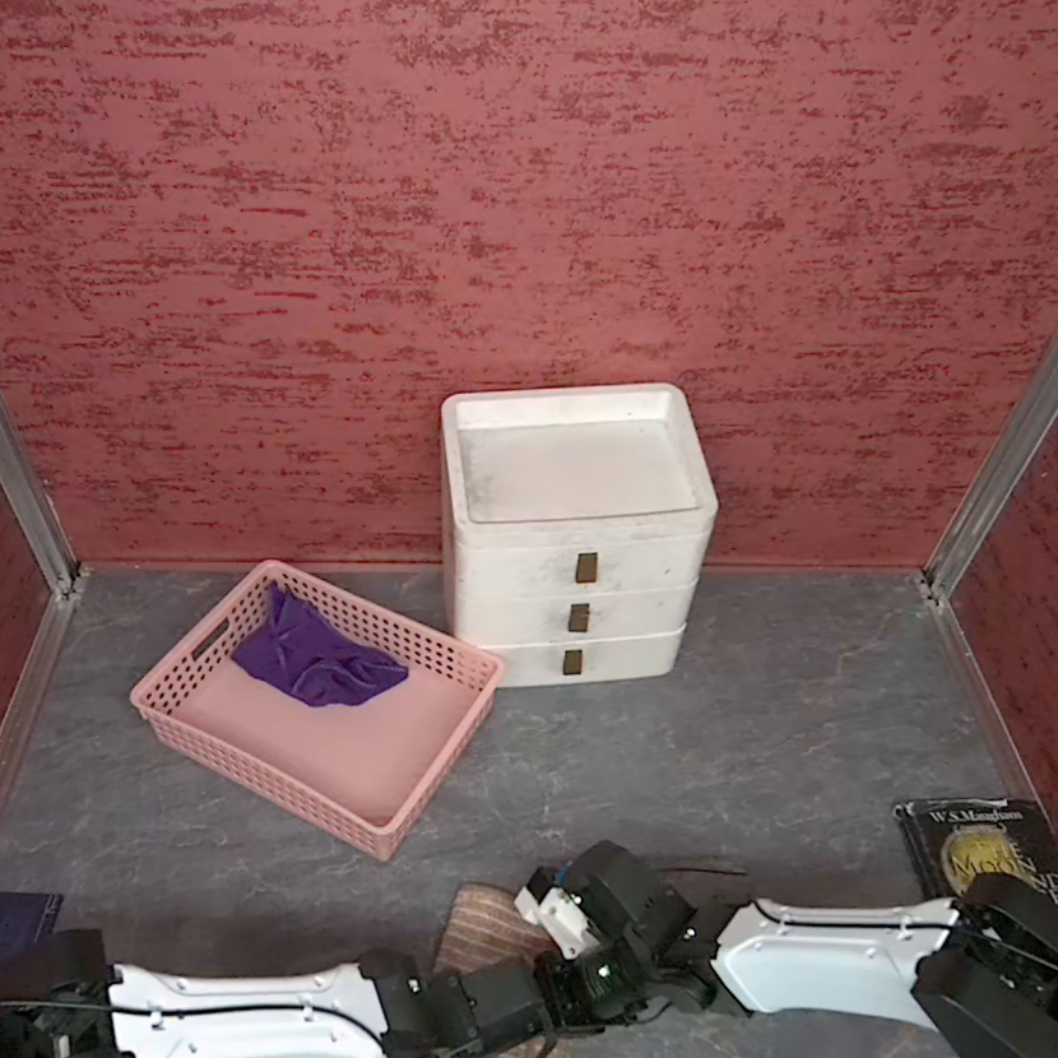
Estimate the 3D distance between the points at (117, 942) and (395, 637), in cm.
44.1
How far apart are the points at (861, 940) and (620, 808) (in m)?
0.478
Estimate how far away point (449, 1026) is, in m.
0.640
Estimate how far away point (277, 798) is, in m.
0.991
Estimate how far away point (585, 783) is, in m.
1.033
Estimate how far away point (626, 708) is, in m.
1.098
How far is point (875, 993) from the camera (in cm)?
54.6
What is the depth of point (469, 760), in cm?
104.9
